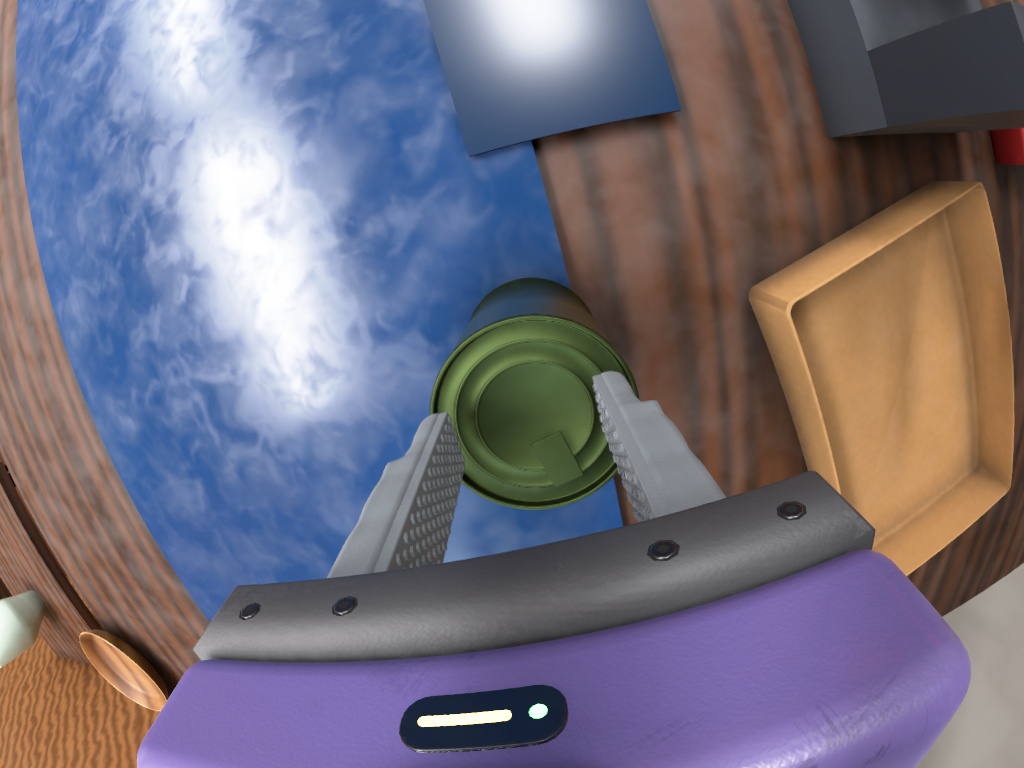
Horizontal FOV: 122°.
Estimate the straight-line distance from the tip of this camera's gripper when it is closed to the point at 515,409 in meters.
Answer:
0.01

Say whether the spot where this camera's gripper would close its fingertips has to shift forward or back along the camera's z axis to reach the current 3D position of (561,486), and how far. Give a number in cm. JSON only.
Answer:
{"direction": "forward", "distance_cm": 2.6}

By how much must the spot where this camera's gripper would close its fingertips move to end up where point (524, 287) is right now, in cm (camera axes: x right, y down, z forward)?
(0.1, -6.8, 8.0)

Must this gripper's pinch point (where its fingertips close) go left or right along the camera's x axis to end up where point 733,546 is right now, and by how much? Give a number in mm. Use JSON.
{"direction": "right", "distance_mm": 25}

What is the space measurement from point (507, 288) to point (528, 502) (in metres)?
0.13

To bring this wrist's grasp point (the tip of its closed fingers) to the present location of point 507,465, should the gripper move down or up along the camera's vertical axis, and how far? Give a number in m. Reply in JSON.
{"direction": "down", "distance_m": 0.021}

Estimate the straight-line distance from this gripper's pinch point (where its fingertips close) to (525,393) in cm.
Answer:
1.6

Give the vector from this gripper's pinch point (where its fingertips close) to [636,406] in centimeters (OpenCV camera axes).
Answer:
(3.1, -0.8, -4.6)

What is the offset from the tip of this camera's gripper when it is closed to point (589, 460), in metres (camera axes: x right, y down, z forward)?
(0.028, 0.019, 0.021)

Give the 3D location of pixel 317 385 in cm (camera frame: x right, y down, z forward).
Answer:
(-14.2, 0.1, 33.4)

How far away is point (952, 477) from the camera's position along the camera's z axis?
1.166ft

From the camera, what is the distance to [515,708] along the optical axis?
1.72 inches

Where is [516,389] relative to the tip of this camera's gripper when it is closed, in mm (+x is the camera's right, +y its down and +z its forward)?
(-4, -12, 11)

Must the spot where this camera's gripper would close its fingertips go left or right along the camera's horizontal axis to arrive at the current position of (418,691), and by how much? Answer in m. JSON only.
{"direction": "left", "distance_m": 0.017}

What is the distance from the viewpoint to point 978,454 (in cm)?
34.3

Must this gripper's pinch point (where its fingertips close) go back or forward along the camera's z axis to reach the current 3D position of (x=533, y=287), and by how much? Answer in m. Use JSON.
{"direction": "forward", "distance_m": 0.078}

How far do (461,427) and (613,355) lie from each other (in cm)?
7.0

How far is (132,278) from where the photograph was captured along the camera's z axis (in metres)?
0.31

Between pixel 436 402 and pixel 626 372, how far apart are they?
0.257ft

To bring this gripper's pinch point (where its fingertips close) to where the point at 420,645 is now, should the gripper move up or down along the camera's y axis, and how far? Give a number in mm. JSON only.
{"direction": "down", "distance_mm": 21}
